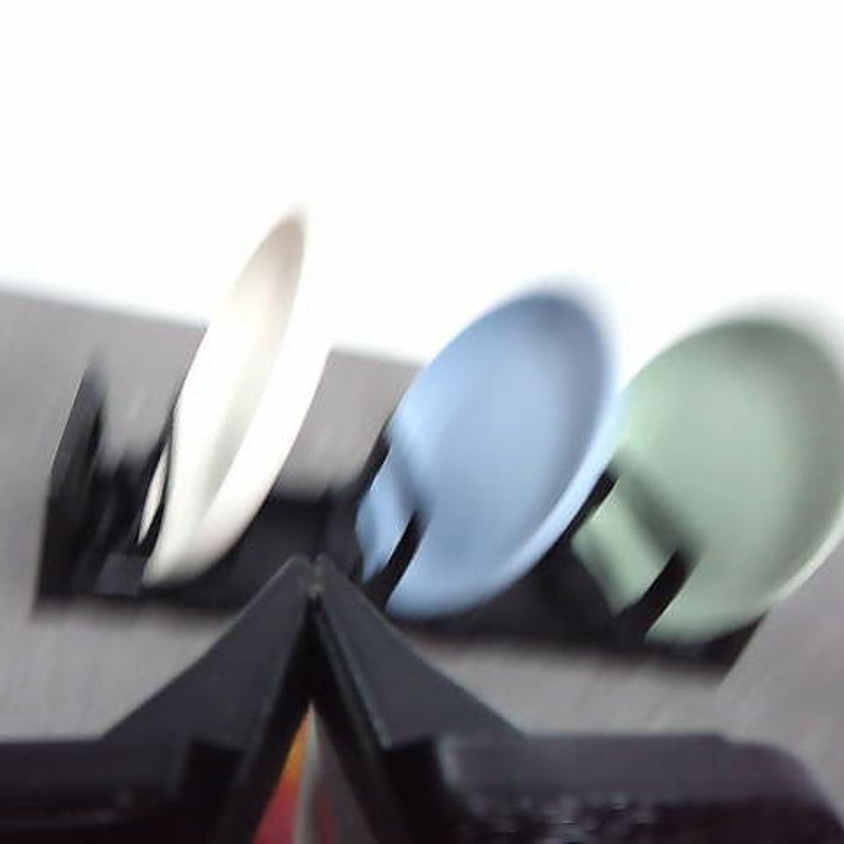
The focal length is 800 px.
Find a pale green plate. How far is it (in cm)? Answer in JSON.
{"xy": [739, 417], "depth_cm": 49.6}
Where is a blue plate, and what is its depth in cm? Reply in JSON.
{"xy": [500, 431], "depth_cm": 47.4}
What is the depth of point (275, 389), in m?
0.314
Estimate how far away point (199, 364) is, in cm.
48.1
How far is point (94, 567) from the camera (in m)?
0.394
